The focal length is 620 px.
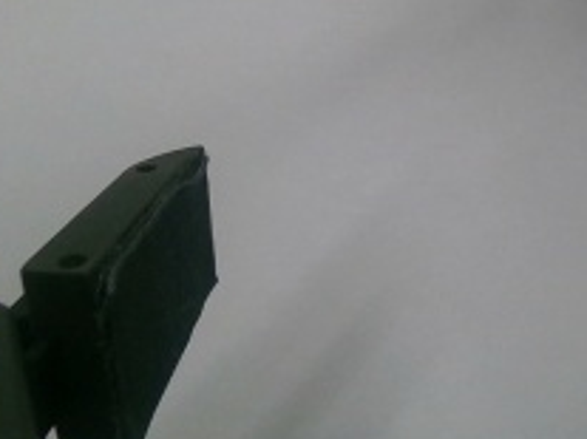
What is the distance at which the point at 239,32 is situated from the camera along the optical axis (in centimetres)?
24.0

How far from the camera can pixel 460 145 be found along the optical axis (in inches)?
8.55

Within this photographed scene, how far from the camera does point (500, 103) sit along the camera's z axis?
23.2 cm

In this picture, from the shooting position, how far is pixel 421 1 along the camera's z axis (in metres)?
0.264

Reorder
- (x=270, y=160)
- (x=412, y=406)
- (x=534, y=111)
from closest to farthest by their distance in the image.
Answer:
(x=412, y=406)
(x=270, y=160)
(x=534, y=111)

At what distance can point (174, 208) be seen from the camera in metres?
0.089

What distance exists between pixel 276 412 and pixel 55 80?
5.28 inches

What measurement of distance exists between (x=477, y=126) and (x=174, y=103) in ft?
0.360

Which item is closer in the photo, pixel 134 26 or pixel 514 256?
pixel 514 256

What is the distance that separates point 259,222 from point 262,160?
0.025 metres

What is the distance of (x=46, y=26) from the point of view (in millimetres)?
231

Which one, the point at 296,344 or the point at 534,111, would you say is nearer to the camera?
the point at 296,344

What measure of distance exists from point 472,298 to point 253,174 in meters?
0.079

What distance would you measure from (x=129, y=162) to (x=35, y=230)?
0.034 meters

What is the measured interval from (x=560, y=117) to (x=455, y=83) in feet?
0.144

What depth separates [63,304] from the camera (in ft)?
0.233

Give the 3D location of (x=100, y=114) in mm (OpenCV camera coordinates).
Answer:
(-62, -35, 210)

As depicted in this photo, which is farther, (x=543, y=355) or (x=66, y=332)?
(x=543, y=355)

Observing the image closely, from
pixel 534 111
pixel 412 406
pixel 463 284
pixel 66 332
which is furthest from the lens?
pixel 534 111

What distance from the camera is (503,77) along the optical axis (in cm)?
24.0

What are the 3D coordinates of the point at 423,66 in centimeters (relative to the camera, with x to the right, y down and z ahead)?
(5.3, -6.2, 24.0)

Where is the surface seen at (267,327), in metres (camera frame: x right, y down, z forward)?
(-0.006, 0.029, 0.173)

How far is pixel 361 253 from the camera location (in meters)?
0.188
